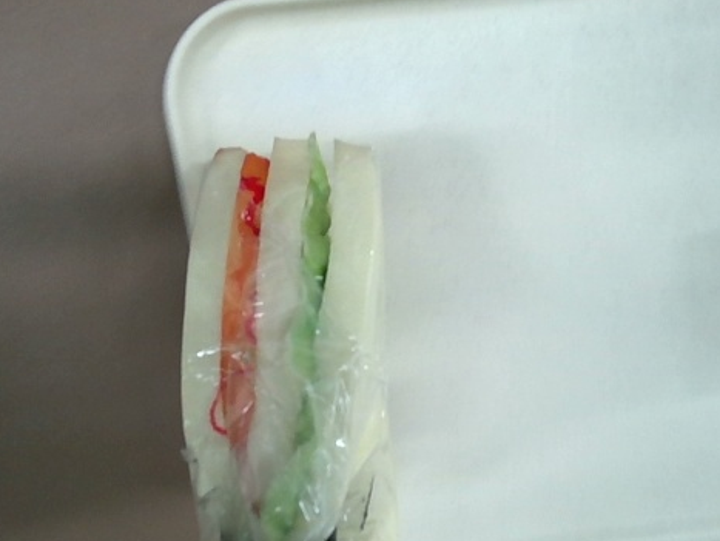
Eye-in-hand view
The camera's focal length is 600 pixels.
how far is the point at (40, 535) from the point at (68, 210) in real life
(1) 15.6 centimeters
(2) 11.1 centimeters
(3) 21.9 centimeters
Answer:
1
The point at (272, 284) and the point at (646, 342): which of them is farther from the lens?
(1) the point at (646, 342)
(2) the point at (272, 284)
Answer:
1
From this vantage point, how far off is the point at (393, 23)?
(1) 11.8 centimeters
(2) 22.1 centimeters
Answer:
2
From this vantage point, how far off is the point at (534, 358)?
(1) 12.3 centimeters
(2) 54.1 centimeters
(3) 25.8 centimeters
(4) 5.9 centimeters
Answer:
3
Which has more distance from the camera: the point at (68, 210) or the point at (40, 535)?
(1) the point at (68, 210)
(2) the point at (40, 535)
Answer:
2
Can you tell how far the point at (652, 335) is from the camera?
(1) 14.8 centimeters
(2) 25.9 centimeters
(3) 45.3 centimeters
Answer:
2
